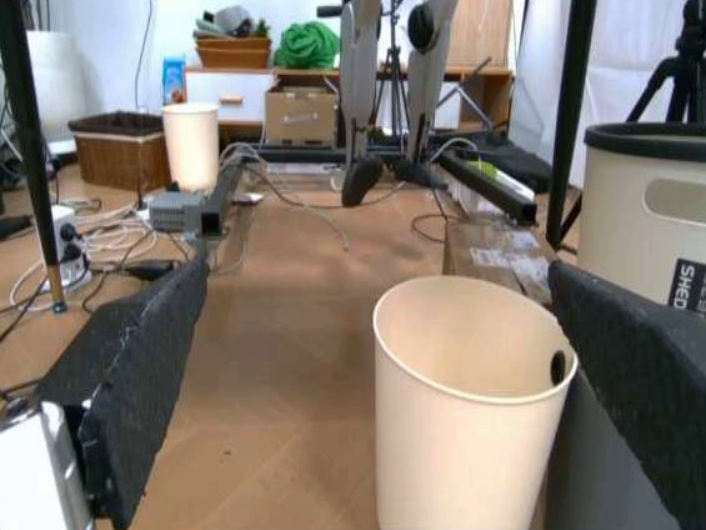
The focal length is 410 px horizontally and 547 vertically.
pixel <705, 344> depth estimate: 80 millimetres
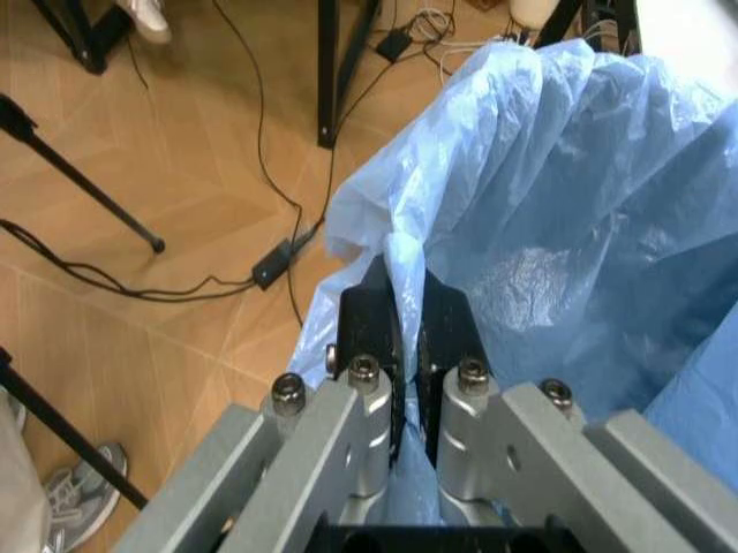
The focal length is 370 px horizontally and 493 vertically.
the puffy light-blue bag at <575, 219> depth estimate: 183 millimetres
